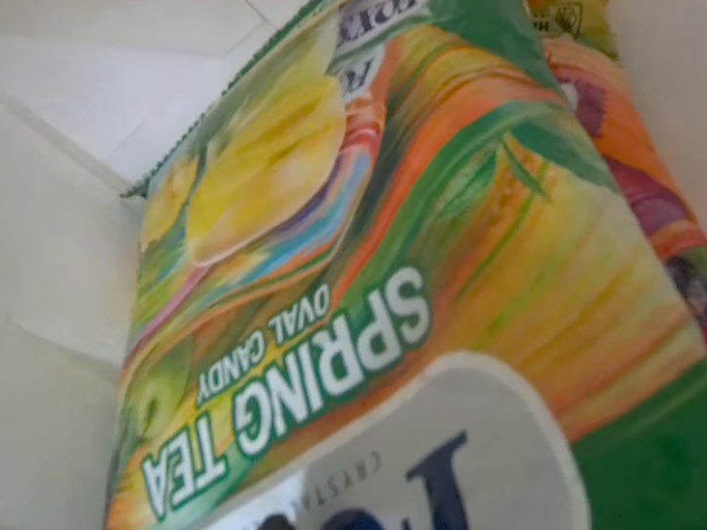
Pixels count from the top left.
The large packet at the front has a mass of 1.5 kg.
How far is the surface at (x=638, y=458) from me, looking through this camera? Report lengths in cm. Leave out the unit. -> 6.6
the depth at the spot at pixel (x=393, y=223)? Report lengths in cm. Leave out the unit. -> 10.0
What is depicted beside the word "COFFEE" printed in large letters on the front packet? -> The large letters read "SPRING TEA", not "COFFEE".
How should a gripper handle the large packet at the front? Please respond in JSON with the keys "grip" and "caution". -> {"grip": "Pinch the packaging gently but securely.", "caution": "Avoid puncturing or tearing the flexible wrapper."}
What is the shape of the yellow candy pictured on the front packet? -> The pictured yellow candy is oval.
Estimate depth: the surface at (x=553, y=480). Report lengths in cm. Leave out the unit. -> 7.2
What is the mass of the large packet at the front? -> The large packet at the front has a mass of 1.5 kg.
